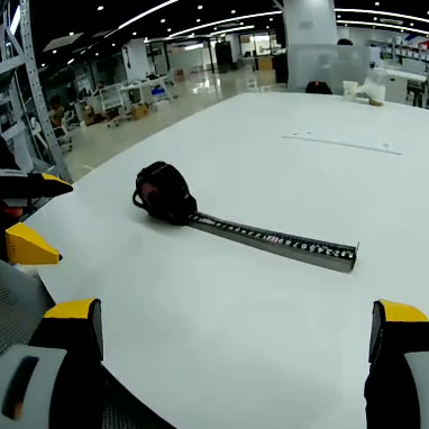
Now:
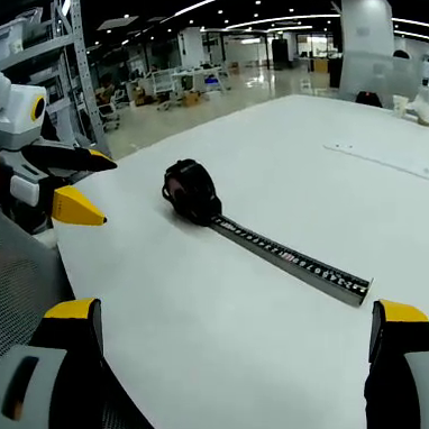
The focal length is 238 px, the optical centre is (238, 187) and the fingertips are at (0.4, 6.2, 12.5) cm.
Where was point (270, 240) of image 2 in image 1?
[251, 227]
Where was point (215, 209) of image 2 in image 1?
[190, 207]
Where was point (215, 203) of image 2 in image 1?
[189, 202]
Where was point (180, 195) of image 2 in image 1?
[154, 198]
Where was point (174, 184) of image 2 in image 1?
[147, 188]
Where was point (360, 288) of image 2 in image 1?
[348, 254]
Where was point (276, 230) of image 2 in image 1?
[254, 218]
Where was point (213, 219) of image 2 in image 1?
[191, 217]
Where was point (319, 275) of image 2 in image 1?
[306, 250]
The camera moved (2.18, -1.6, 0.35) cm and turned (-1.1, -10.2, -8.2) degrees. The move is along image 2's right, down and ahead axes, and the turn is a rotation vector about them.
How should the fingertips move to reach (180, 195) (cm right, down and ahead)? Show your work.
Same point in image 1: (154, 198)
Lens distortion: too large to triangulate
Depth by eye ≈ 34.3 cm
Right of the camera = (x − centre x) × depth / focal length = (180 − 238) × 34.3 / 238 = -8.4 cm
Down from the camera = (y − centre y) × depth / focal length = (195 − 187) × 34.3 / 238 = 1.2 cm
Offset = (right, down, depth) − fingertips = (-8.4, 1.2, 34.3) − (0.4, 6.2, 12.5) = (-8.8, -5.0, 21.8) cm
Between the fingers? no
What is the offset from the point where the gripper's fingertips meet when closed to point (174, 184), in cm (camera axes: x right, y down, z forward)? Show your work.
Same point in image 1: (147, 188)
Lens distortion: too large to triangulate
Depth by eye ≈ 34.1 cm
Right of the camera = (x − centre x) × depth / focal length = (174 − 238) × 34.1 / 238 = -9.2 cm
Down from the camera = (y − centre y) × depth / focal length = (184 − 187) × 34.1 / 238 = -0.4 cm
Offset = (right, down, depth) − fingertips = (-9.2, -0.4, 34.1) − (0.4, 6.2, 12.5) = (-9.6, -6.6, 21.6) cm
Between the fingers? no
